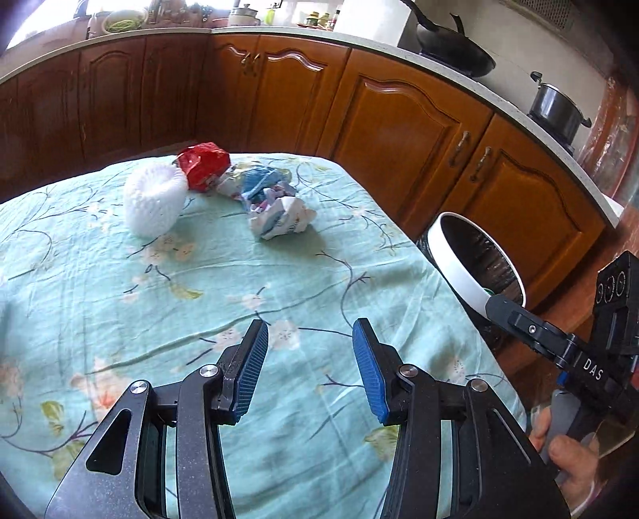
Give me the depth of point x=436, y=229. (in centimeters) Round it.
The camera is 31 centimeters from point x=436, y=229.
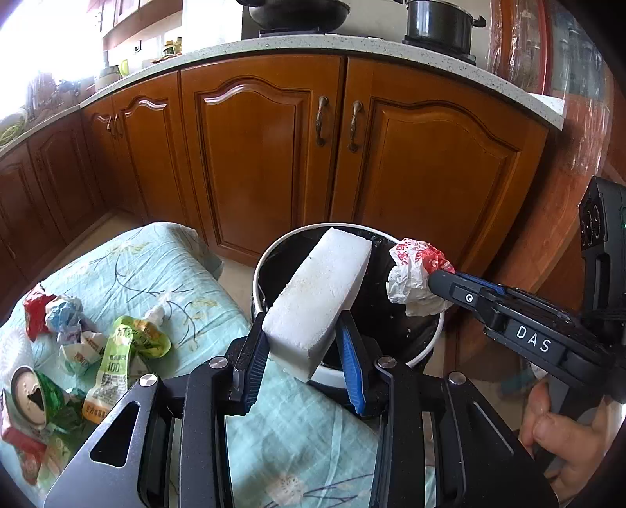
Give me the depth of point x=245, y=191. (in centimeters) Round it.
The camera is 64 centimeters from point x=245, y=191.
